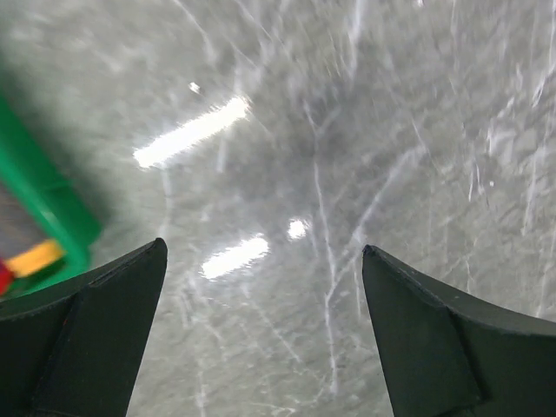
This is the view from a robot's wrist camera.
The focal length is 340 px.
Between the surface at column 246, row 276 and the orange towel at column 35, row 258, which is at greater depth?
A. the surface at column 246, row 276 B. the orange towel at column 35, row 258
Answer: A. the surface at column 246, row 276
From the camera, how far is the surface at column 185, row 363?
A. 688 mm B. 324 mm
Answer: B. 324 mm
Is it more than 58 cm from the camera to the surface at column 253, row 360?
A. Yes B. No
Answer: B. No
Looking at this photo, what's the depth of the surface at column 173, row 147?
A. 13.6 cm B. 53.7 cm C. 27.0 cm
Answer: C. 27.0 cm
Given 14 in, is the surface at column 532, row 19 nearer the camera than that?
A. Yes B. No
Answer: A. Yes
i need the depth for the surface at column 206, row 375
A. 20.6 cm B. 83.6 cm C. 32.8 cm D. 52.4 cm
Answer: C. 32.8 cm
